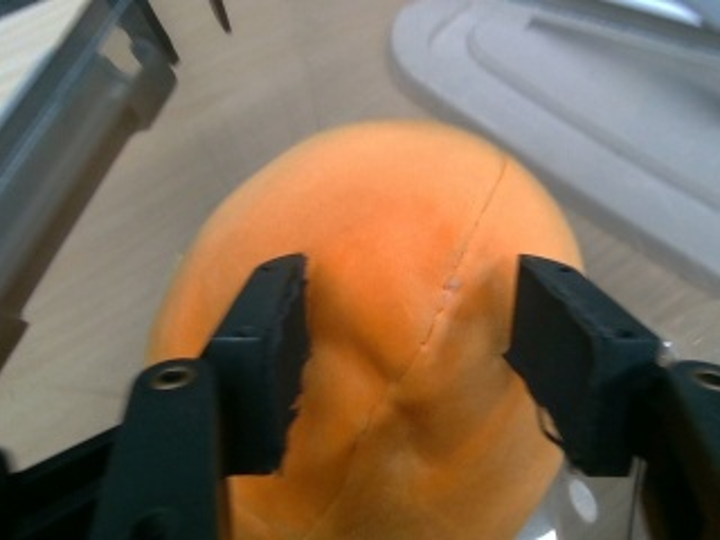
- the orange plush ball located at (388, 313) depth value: 10.6 cm
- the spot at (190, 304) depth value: 10.6 cm
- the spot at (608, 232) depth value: 23.1 cm
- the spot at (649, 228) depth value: 23.1 cm
